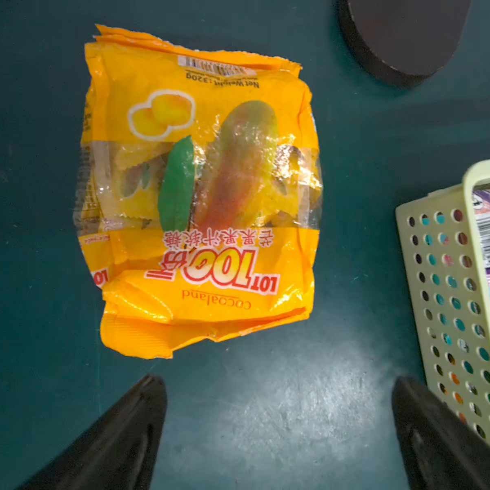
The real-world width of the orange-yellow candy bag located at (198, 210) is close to 141 mm.
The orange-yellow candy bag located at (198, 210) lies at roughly 168 mm from the camera.
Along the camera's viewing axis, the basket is 201 mm out.
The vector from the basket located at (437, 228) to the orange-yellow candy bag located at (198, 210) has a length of 169 mm.
